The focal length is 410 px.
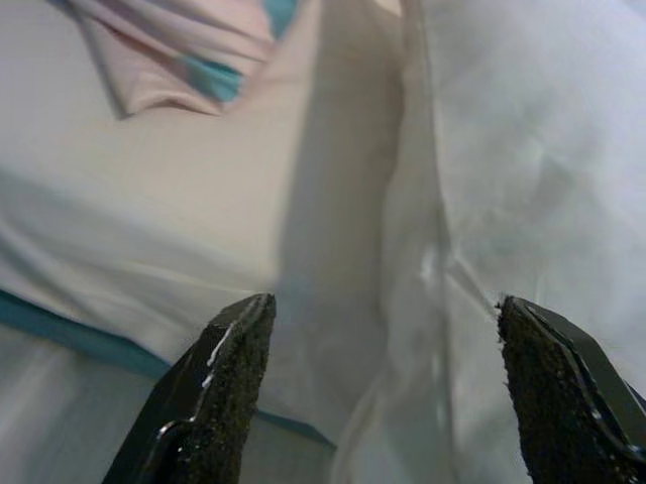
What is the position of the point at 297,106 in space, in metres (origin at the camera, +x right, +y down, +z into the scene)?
(-0.021, -0.108, 0.317)

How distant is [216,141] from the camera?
10.98 inches

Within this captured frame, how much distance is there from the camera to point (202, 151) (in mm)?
272

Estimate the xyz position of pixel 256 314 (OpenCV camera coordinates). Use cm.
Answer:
(-1.7, 1.7, 10.2)

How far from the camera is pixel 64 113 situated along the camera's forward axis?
24.3 centimetres

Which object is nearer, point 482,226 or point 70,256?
point 482,226

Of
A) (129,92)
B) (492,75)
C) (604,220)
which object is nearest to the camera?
(604,220)

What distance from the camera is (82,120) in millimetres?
246

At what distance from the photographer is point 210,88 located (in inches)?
11.04

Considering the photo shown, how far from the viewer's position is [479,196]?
17.6 centimetres

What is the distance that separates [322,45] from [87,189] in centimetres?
22.8

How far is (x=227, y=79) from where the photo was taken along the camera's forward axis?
11.01 inches

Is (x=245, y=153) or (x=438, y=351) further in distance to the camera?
(x=245, y=153)

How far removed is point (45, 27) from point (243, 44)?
0.124 meters

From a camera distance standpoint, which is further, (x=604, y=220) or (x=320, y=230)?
(x=320, y=230)

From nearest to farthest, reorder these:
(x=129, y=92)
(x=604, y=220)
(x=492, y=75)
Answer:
(x=604, y=220) < (x=492, y=75) < (x=129, y=92)

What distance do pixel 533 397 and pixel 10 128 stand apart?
281 millimetres

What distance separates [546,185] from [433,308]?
2.63 inches

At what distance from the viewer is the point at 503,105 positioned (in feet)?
0.666

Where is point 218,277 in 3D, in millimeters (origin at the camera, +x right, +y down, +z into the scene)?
(-68, 21, 263)

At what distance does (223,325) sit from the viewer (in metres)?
0.091

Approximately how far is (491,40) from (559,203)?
0.133m

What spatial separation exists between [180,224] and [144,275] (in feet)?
0.135
